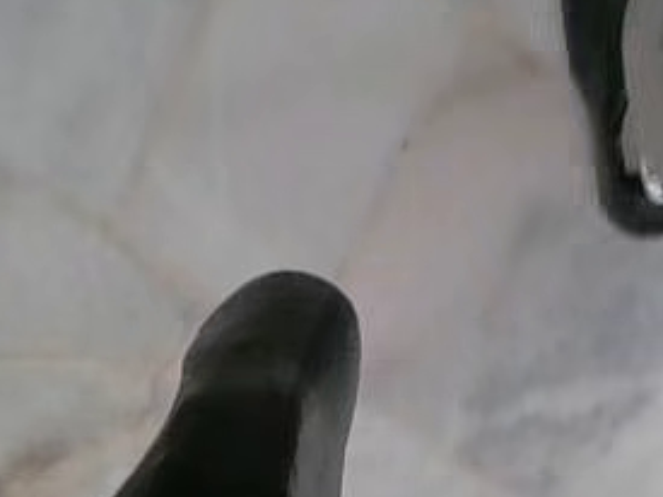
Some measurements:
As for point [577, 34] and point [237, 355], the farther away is point [577, 34].
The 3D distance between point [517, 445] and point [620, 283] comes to 0.125 metres.
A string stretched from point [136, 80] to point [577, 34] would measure 0.260 metres.
